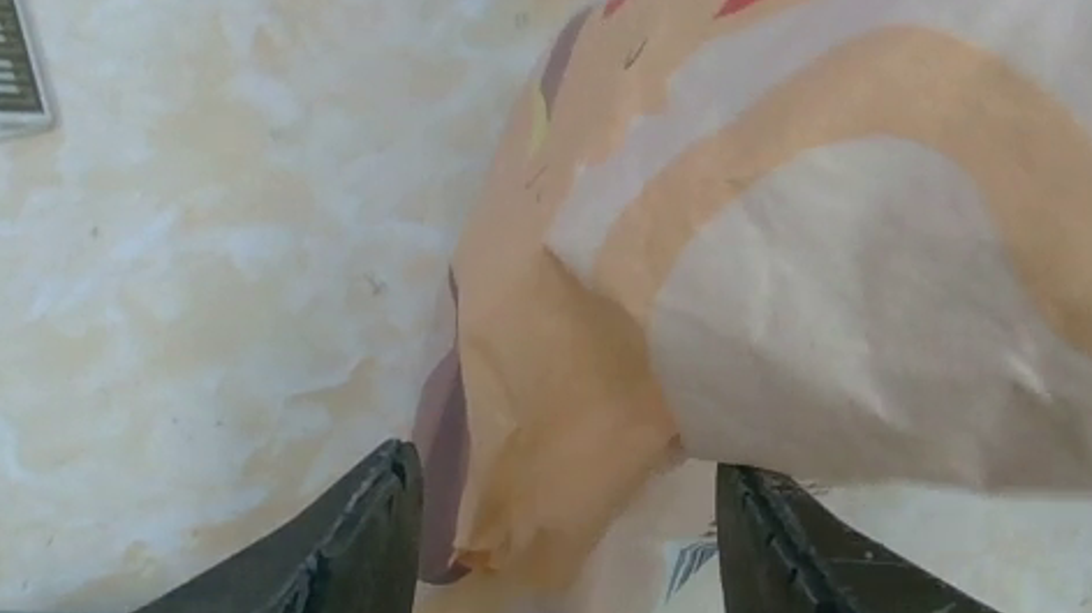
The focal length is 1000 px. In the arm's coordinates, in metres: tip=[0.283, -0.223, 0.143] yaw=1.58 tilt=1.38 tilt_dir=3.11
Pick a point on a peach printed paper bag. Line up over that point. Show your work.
Peach printed paper bag: at (1009, 186)
Spot straight below the gripper: (567, 467)
Gap right in the image ≈ 0.039 m
Gap up in the image ≈ 0.013 m
Image right, in the arm's axes = (cos(yaw), sin(yaw)) = (cos(1.58), sin(1.58)) = (-0.009, 1.000)
Image up, in the arm's axes = (-sin(yaw), cos(yaw)) = (-1.000, -0.009)
Move = gap right × image right + gap up × image up = 0.039 × (-0.009, 1.000) + 0.013 × (-1.000, -0.009) = (-0.013, 0.039) m
Target = tip + move = (0.283, -0.223) + (-0.013, 0.039) = (0.270, -0.184) m
Distance to move = √((-0.013)² + 0.039²) = 0.041 m
Already lined up (within 0.02 m)? 0.041 ≥ 0.02, so no
